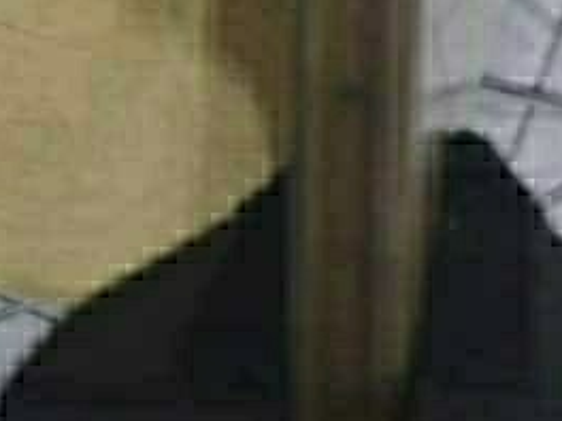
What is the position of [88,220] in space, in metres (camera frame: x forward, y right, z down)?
(0.629, -0.087, 0.004)

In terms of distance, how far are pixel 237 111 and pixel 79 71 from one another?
2.87 inches

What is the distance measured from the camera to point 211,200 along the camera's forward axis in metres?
0.602

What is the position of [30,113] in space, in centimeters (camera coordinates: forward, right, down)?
(61.6, -11.1, -4.3)

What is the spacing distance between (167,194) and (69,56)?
74 mm

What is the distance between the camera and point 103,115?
605 millimetres

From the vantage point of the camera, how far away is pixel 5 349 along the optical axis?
1207 millimetres

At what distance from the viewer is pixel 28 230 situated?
0.641 m

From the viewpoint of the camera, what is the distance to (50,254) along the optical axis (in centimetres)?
64.3

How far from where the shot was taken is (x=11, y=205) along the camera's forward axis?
0.638 m

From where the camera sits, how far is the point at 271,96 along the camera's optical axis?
572mm

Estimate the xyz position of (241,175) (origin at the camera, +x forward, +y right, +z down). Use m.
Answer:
(0.592, -0.017, -0.015)

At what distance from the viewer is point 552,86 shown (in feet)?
2.889

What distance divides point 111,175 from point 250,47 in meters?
0.095

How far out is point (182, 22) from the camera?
57.4cm
